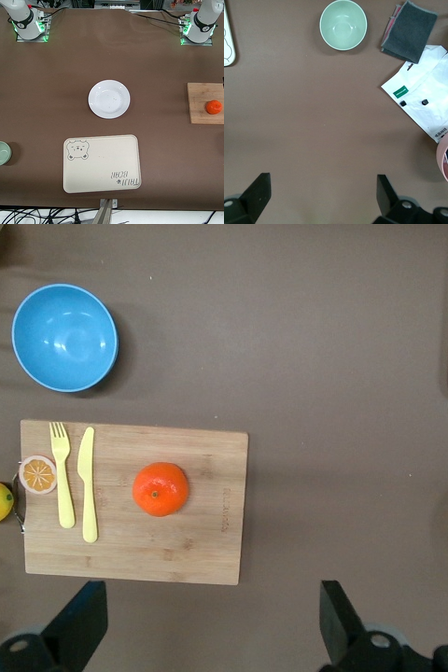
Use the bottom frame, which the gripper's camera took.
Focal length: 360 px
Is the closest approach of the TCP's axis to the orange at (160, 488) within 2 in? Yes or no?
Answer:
No
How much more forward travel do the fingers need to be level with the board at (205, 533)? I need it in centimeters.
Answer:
Roughly 38.0 cm
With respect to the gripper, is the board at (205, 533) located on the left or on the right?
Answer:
Left
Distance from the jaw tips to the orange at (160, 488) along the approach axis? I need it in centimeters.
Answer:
Roughly 31.6 cm
